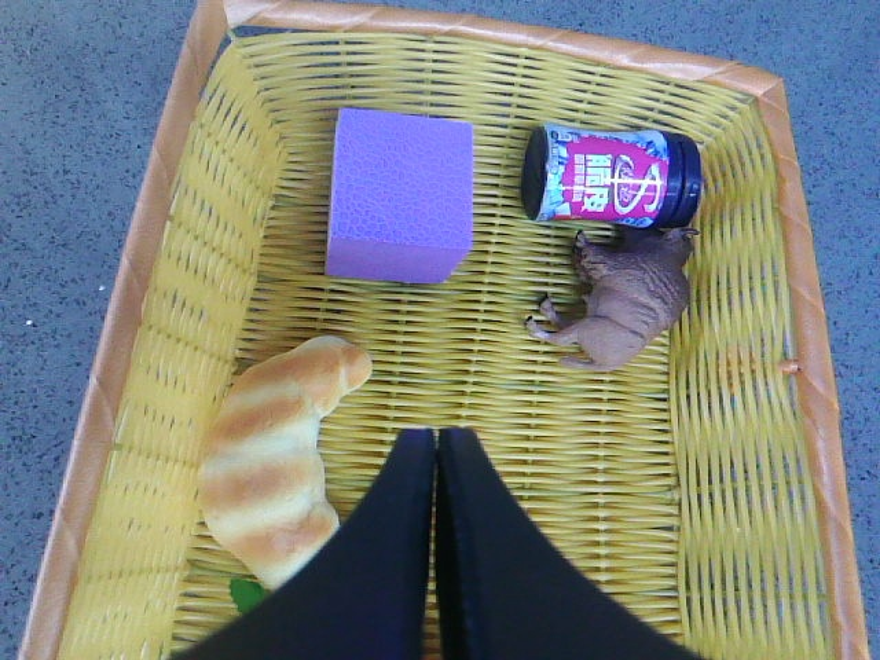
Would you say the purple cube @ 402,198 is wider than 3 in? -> no
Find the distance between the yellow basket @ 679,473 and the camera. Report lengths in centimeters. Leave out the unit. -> 32.4
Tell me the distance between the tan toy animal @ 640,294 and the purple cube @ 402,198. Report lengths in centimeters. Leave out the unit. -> 12.3
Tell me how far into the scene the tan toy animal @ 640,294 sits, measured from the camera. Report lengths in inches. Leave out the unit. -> 12.7
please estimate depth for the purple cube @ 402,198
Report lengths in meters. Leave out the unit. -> 0.287
